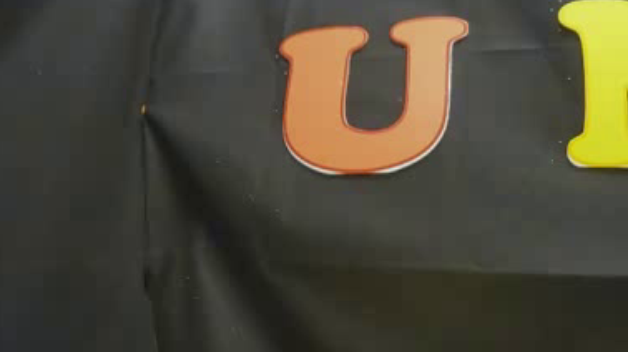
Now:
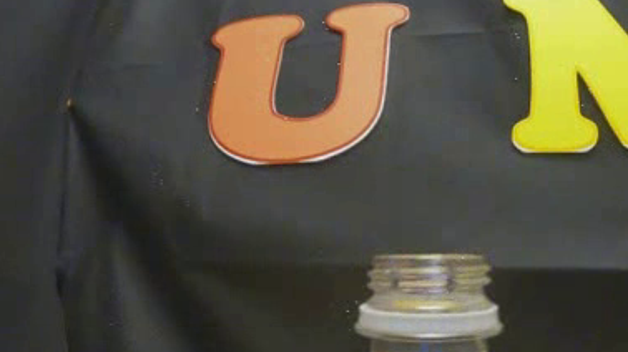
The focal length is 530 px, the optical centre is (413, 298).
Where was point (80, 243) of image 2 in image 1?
[164, 244]
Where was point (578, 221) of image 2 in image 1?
[626, 233]
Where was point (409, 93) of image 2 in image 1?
[471, 108]
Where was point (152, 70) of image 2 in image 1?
[222, 80]
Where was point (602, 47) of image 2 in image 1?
out of view
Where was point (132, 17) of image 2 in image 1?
[196, 25]
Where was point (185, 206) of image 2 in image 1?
[264, 212]
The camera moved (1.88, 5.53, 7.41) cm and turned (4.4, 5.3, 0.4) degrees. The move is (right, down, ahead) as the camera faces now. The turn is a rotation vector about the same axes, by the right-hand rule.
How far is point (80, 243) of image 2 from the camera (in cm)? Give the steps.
Match in image 1: (164, 244)
Lens distortion: too large to triangulate
Depth by eye ≈ 65.3 cm
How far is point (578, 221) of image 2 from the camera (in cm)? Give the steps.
Match in image 1: (626, 233)
Lens distortion: too large to triangulate
Depth by eye ≈ 58.9 cm
